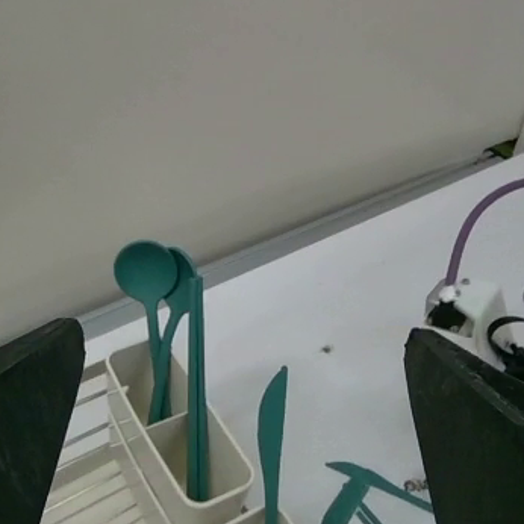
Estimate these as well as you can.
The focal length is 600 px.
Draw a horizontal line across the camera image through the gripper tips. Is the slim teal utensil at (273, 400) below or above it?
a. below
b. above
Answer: a
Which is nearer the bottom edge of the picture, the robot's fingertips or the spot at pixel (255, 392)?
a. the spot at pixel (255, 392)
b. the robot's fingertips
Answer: a
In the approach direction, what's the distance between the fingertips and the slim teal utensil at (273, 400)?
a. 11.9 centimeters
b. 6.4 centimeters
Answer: b
